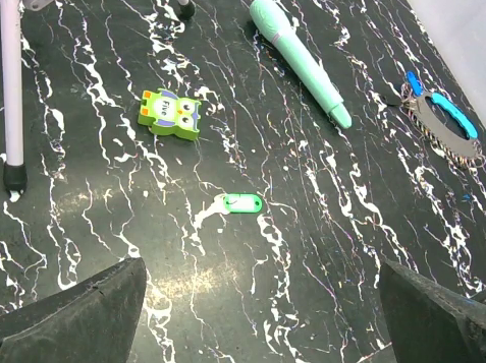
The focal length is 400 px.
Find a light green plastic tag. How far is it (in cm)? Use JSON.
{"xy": [236, 203], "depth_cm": 47.2}
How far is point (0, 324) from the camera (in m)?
0.084
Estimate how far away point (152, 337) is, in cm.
37.9
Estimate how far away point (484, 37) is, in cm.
78.8
